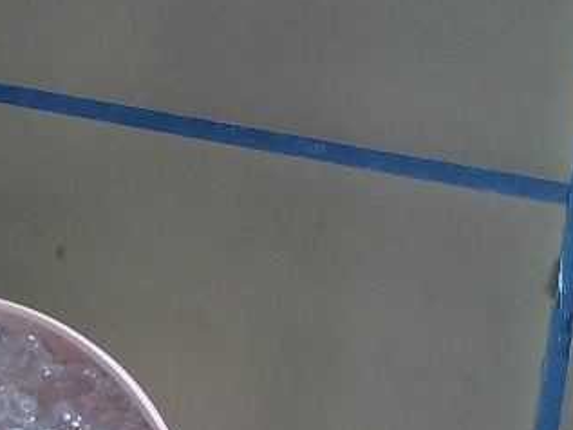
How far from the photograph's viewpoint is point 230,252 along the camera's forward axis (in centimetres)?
40.7

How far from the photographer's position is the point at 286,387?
1.321ft

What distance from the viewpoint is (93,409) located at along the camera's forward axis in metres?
0.363

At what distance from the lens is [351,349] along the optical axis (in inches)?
15.87

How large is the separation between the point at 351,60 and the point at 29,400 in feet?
0.714

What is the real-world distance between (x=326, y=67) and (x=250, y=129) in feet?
0.157

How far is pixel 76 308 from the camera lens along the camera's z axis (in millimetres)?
406

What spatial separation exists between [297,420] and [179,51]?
186 millimetres

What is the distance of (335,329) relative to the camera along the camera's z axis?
1.324ft

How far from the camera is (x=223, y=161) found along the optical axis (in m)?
0.409

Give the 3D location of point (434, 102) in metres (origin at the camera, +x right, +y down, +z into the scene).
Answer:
(0.071, -0.054, 0.408)

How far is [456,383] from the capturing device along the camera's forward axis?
0.401 m

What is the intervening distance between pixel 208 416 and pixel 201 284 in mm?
61

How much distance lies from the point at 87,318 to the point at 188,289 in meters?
0.052

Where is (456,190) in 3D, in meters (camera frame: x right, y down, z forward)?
(0.079, -0.012, 0.406)

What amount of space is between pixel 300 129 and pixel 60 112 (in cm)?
12.2

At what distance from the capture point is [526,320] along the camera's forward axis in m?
0.402

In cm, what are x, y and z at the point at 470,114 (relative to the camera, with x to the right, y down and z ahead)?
(8.7, -4.8, 40.8)
